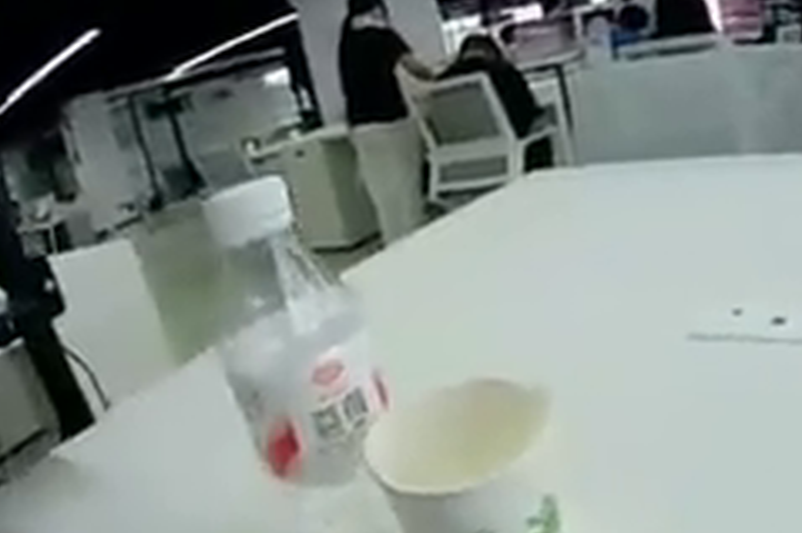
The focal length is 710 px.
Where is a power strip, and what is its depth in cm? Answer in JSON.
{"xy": [760, 326], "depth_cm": 43.8}
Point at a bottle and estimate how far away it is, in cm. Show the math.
Location: (300, 363)
Edges: (243, 408), (374, 364)
Size in pixels = sqrt((374 - 243)^2 + (408 - 364)^2) = 138 px
Actual size: about 5.3 cm
Distance from the camera = focal length * actual size / size in pixels = 710 * 5.3 / 138 = 27.3 cm
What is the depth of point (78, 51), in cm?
432.4
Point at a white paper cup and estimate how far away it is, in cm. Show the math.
Location: (454, 454)
Edges: (396, 512), (553, 493)
Size in pixels = sqrt((553 - 396)^2 + (512 - 493)^2) = 158 px
Actual size: about 5.3 cm
Distance from the camera = focal length * actual size / size in pixels = 710 * 5.3 / 158 = 23.8 cm
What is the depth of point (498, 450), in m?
0.234
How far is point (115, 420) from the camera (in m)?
0.571
